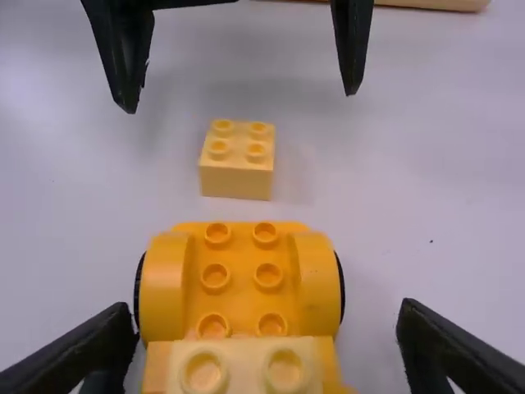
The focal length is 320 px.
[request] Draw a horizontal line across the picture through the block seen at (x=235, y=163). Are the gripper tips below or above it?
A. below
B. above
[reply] A.
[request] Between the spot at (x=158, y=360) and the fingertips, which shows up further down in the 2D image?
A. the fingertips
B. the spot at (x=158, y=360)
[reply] B.
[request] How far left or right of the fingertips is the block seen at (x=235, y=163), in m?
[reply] left by 0.013 meters
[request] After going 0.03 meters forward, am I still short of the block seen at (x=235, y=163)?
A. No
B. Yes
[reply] B.
